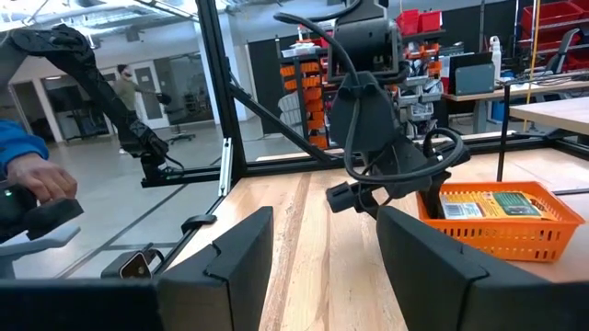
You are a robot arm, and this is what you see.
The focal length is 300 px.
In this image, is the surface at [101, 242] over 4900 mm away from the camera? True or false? false
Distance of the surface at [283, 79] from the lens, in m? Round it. 2.79
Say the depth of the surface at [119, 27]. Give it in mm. 4545
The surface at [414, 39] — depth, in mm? 2061
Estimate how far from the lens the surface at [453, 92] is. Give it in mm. 2081
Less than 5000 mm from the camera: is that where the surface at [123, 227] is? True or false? true
